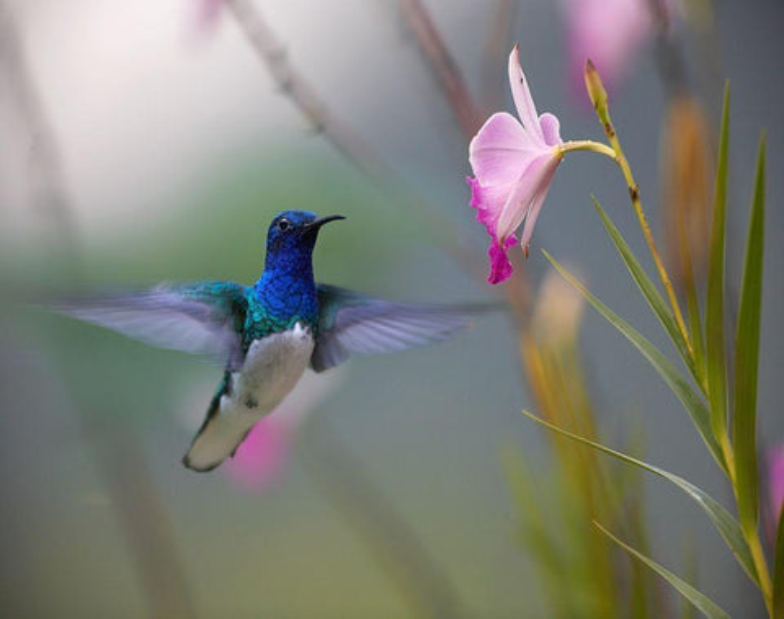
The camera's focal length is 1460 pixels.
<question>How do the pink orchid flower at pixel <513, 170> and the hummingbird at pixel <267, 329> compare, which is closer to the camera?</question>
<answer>pink orchid flower</answer>
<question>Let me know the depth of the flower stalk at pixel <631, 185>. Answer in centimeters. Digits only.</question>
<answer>36.7</answer>
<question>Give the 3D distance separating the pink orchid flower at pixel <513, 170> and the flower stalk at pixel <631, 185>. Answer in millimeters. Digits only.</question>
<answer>35</answer>
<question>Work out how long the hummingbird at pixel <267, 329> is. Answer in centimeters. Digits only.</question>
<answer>12.9</answer>
